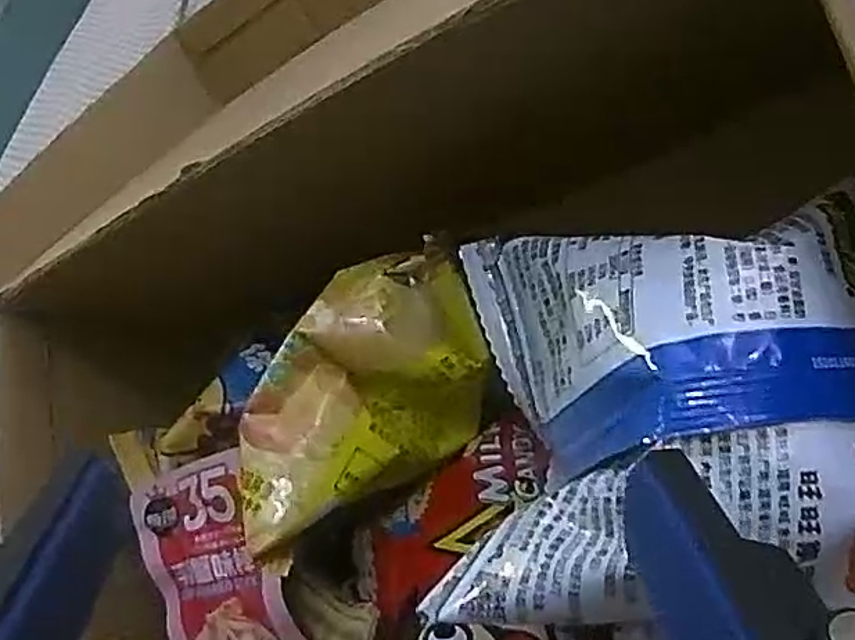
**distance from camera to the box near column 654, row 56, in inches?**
7.4 inches

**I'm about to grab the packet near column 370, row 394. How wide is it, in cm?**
6.3 centimeters

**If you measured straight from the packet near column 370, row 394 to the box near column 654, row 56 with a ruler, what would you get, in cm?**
10.6 centimeters

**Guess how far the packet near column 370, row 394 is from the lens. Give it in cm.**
20.8 centimeters

